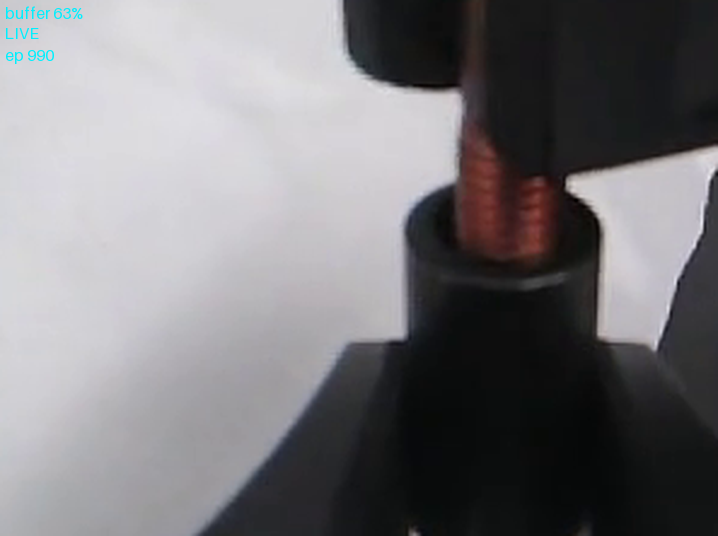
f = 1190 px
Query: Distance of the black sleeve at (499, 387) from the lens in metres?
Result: 0.101
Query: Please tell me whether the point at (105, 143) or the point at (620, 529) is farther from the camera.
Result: point at (105, 143)
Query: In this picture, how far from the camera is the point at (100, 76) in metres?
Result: 0.323
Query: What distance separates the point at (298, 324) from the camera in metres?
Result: 0.341
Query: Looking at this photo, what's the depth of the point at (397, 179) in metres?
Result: 0.406
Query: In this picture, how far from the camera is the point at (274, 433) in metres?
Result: 0.319
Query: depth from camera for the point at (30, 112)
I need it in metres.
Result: 0.301
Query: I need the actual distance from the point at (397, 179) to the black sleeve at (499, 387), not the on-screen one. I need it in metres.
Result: 0.308
